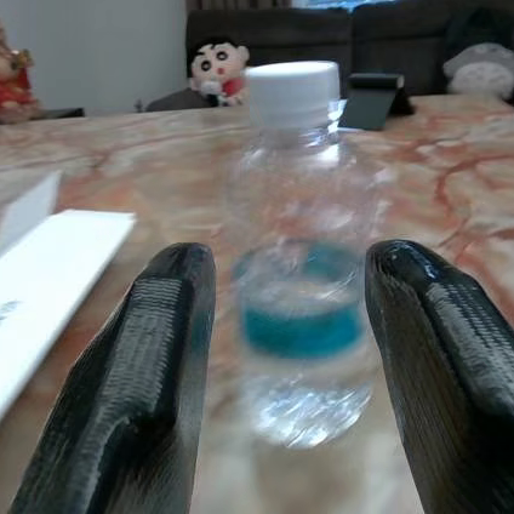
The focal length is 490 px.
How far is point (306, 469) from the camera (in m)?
0.182
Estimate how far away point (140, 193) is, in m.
0.487
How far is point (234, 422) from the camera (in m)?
0.206
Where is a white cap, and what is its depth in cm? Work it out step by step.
Position in the image: (291, 95)
Endpoints: (247, 95), (338, 95)
Size in the image = 338 − 247 = 91 px
Physical size ≈ 3.0 cm
Distance from the camera = focal length × physical size ÷ size in the image = 490 × 3.0 ÷ 91 = 16.2 cm
